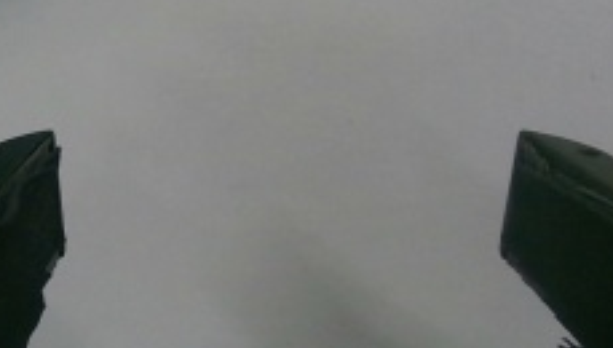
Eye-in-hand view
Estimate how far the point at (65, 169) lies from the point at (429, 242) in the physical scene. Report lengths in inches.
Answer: Approx. 4 inches
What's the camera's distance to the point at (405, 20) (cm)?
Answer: Approx. 19 centimetres
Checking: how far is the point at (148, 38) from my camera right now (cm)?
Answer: Approx. 17 centimetres
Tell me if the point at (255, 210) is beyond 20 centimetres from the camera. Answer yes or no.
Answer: No
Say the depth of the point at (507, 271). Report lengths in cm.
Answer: Approx. 15 centimetres
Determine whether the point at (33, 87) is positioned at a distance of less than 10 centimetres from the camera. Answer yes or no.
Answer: No
